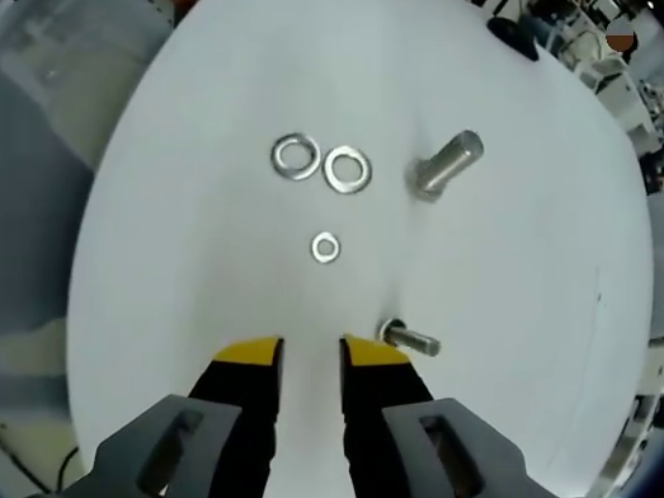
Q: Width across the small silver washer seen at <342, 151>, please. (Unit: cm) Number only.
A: 3.4
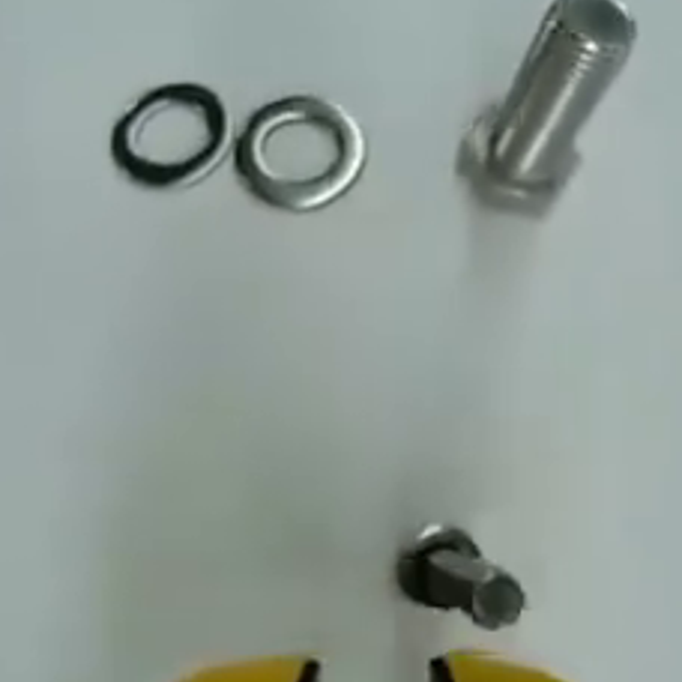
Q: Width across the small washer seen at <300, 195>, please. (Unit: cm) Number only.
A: 3.4
